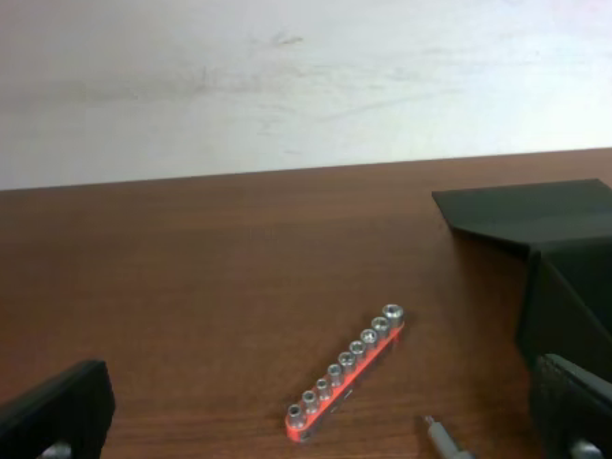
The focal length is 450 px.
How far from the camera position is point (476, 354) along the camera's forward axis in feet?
1.036

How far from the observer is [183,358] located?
0.343m

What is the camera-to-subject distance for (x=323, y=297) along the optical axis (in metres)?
0.389

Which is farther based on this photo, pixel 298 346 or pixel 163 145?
pixel 163 145

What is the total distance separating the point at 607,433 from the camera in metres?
0.069

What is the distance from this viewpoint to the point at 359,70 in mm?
560

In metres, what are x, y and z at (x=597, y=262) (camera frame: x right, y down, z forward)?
(0.192, 0.022, 0.283)

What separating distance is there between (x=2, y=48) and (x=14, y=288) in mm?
320

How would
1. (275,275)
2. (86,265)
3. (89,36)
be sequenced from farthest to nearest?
(89,36), (86,265), (275,275)

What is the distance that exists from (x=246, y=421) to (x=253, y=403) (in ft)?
0.044

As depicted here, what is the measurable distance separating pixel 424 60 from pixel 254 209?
0.284 meters

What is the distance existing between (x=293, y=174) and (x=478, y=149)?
26.2 centimetres

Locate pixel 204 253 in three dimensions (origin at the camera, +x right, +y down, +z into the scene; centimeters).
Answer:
(-10.6, 2.5, 46.7)

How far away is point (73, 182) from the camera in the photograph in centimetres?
65.3

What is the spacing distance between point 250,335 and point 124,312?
12.2 cm

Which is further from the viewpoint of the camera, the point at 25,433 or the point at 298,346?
the point at 298,346

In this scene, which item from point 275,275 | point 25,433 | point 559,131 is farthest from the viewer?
point 559,131

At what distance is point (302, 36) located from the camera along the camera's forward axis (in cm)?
54.1

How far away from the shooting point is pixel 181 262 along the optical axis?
0.456m

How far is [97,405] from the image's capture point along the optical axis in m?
0.092

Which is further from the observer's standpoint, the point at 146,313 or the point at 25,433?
the point at 146,313

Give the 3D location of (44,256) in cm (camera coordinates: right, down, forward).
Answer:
(-28.6, 2.9, 49.3)

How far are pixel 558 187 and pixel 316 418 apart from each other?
1.355ft
